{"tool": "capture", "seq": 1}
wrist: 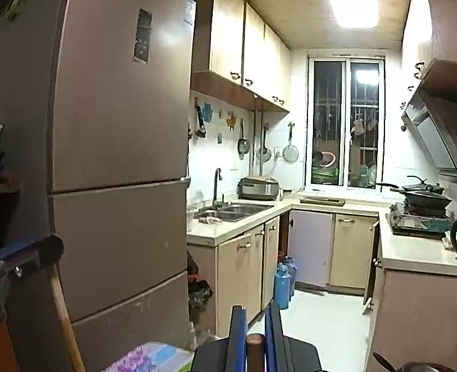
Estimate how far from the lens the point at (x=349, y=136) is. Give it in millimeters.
3275
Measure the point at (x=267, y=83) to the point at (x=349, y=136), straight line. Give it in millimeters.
1142
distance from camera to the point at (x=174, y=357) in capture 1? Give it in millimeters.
738
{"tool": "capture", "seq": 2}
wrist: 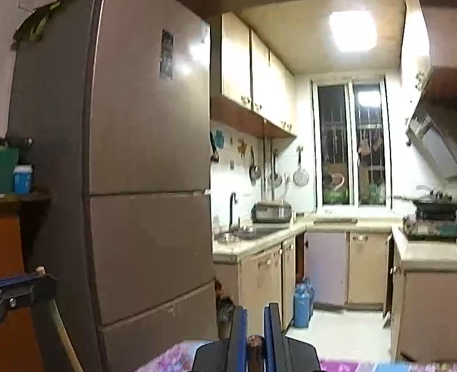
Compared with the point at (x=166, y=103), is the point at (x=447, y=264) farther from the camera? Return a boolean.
true
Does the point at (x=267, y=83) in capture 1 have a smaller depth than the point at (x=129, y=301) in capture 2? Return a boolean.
false
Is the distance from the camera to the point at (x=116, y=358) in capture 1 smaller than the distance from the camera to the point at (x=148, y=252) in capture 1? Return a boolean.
true
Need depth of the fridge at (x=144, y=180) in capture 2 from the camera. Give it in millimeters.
985
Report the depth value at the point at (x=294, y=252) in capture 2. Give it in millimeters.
2598
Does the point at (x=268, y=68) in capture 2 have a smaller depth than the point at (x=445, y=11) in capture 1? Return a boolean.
false
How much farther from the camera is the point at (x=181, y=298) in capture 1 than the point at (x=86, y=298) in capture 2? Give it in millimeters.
399
